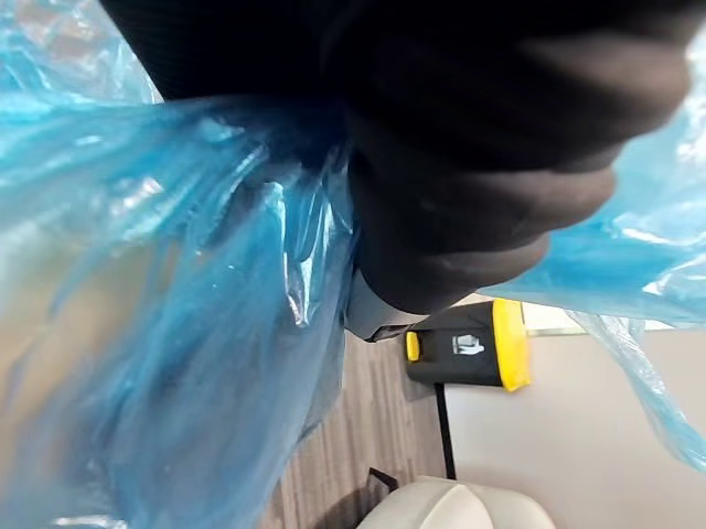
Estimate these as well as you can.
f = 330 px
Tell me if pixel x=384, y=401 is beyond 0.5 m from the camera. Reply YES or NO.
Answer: YES
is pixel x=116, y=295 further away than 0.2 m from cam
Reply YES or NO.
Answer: NO
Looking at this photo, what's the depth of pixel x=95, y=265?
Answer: around 0.088 m
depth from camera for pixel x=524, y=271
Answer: around 0.081 m
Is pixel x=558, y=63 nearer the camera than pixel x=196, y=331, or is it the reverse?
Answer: pixel x=558, y=63
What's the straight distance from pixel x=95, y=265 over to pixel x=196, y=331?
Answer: around 0.034 m
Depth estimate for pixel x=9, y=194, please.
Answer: around 0.093 m
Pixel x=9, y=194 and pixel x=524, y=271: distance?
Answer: around 0.141 m
